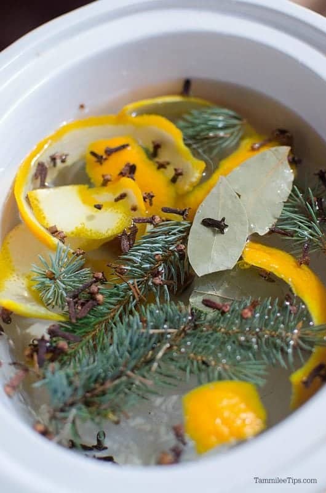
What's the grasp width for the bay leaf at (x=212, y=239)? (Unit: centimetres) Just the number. 3.0
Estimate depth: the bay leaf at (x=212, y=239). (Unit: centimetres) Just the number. 42.3
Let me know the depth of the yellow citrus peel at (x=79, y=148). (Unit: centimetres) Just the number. 48.3
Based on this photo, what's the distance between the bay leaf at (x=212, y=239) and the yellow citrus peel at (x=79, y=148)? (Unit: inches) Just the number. 4.5
